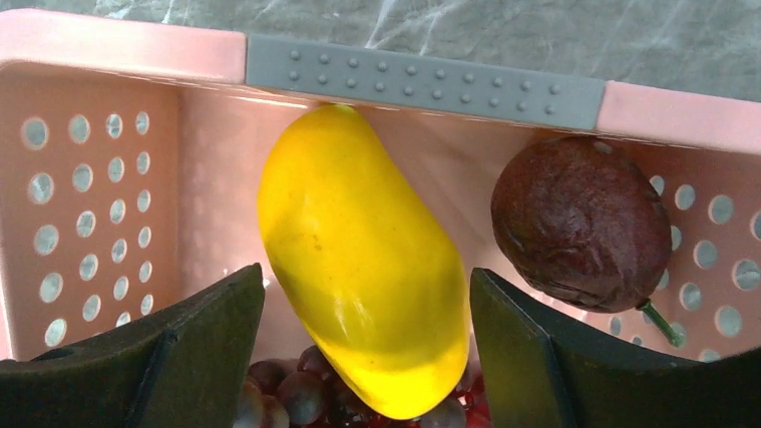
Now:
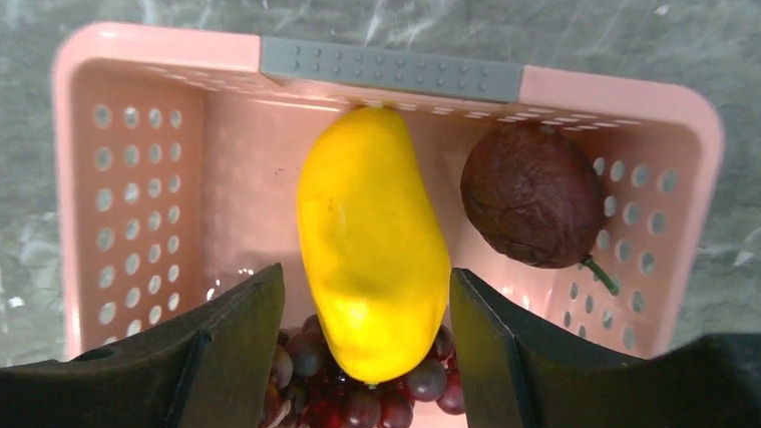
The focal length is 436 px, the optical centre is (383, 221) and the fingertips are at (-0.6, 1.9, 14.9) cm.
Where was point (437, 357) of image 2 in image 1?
[455, 394]
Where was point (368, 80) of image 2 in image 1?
[395, 98]
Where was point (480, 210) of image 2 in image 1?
[518, 244]
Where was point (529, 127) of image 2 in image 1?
[583, 143]
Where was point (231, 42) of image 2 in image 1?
[207, 42]
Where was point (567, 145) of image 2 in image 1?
[628, 167]
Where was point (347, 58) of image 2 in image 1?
[366, 68]
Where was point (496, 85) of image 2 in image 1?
[569, 108]
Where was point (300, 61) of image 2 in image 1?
[301, 70]
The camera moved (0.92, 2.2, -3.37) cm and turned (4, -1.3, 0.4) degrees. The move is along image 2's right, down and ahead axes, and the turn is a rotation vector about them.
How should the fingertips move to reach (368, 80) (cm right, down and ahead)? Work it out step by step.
Same point in image 1: (395, 98)
Lens distortion: small
With the camera's turn undone = (395, 98) rotated by (-4, 1.3, -0.4) degrees = (404, 130)
Parallax in y = 130 − 80 = 50 px
Pixels from centre = 130 − 221 = -91 px
Depth = (focal length × move down − pixels from centre × move ahead) ÷ parallax = (436 × 2.2 − (-91) × (-3.37)) ÷ 50 = (959.2 − 306.67) ÷ 50 = 652.53 ÷ 50 = 13.1 cm
Right of the camera = (x − centre x) × depth ÷ focal length = (368 − 383) × 13.1 ÷ 436 = -0.5 cm
Down from the camera = (y − centre y) × depth ÷ focal length = (80 − 221) × 13.1 ÷ 436 = -4.2 cm
From the fingertips = (right, down, depth) − fingertips = (-0.5, -4.2, 13.1) − (-0.6, 1.9, 14.9) = (0.1, -6.1, -1.8) cm
Would the fingertips close on that exact spot? no
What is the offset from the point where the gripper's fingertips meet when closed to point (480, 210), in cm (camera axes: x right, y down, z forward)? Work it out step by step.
Same point in image 1: (518, 244)
Lens distortion: small
With the camera's turn undone = (518, 244) rotated by (-4, 1.3, -0.4) degrees = (530, 274)
Parallax in y = 274 − 210 = 64 px
Pixels from centre = 274 − 221 = 53 px
Depth = (focal length × move down − pixels from centre × move ahead) ÷ parallax = (436 × 2.2 − 53 × (-3.37)) ÷ 64 = (959.2 − (-178.61)) ÷ 64 = 1137.81 ÷ 64 = 17.8 cm
Right of the camera = (x − centre x) × depth ÷ focal length = (480 − 383) × 17.8 ÷ 436 = 4.0 cm
Down from the camera = (y − centre y) × depth ÷ focal length = (210 − 221) × 17.8 ÷ 436 = -0.4 cm
From the fingertips = (right, down, depth) − fingertips = (4.0, -0.4, 17.8) − (-0.6, 1.9, 14.9) = (4.6, -2.3, 2.9) cm
Would the fingertips close on that exact spot? no
